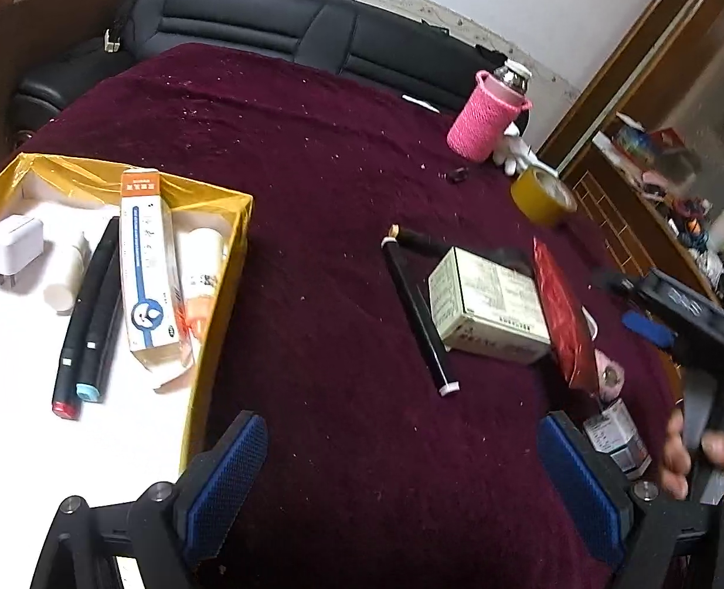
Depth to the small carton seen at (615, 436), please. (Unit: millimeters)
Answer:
242
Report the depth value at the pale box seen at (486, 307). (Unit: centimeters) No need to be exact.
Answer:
25
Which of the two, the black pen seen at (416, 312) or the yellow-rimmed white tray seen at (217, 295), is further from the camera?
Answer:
black pen
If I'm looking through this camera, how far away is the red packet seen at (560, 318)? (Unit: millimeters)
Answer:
258
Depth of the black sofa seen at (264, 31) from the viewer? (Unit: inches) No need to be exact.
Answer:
42
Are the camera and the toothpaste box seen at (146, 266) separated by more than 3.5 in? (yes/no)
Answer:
yes
